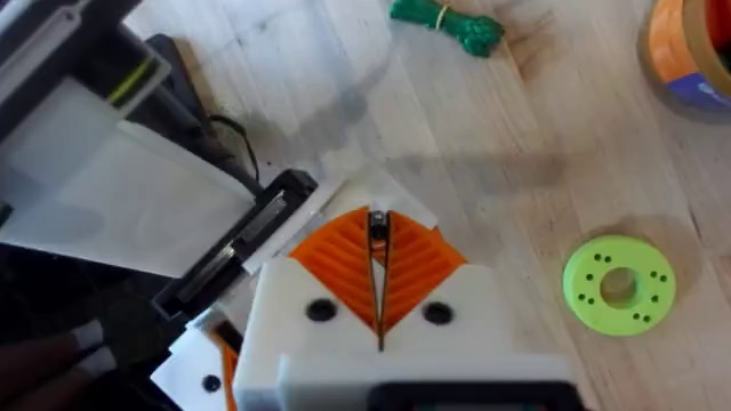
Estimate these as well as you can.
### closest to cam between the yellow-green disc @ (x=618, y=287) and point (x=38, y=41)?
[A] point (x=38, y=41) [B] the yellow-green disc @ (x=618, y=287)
[A] point (x=38, y=41)

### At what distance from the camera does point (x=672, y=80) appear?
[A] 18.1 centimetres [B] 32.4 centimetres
[B] 32.4 centimetres

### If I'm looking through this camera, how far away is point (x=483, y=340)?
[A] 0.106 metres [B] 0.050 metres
[A] 0.106 metres

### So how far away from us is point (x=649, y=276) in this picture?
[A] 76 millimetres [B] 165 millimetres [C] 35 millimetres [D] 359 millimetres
[D] 359 millimetres

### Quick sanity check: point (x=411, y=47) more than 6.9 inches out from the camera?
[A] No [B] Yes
[B] Yes

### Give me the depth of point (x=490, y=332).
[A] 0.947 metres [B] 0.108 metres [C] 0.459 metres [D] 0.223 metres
[B] 0.108 metres

